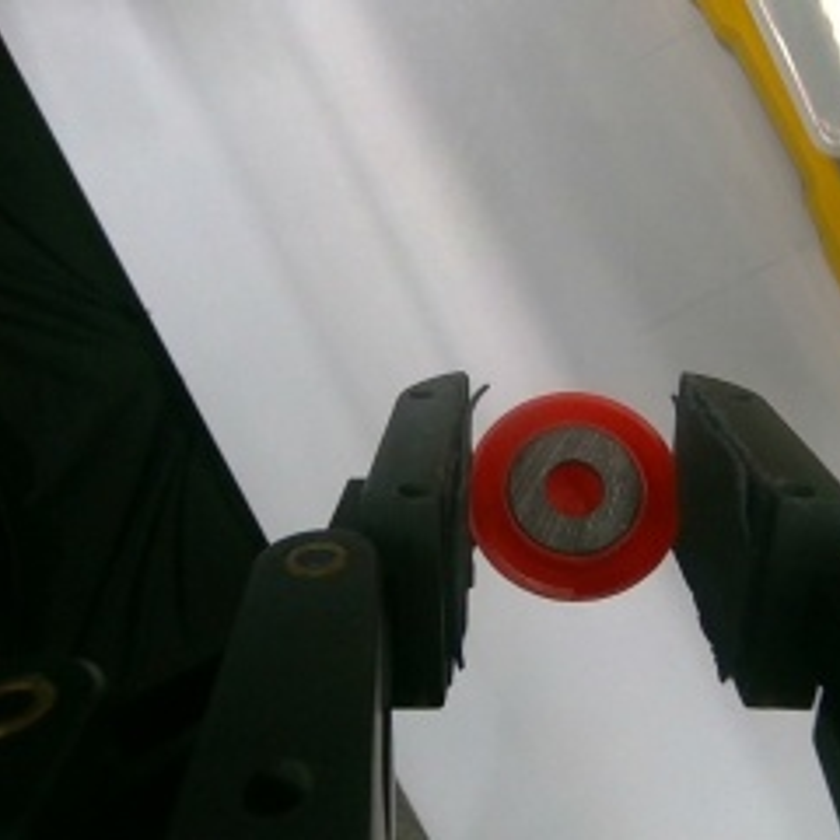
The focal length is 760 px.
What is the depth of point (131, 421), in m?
0.44
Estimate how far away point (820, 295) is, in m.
0.38
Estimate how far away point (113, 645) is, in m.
0.44
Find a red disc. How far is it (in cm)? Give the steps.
Location: (568, 575)
Endpoints: (574, 393), (574, 600)
Apparent size = 600 - 393 = 207 px
Actual size ≈ 2.5 cm
Distance = focal length * actual size / apparent size = 760 * 2.5 / 207 = 9.2 cm
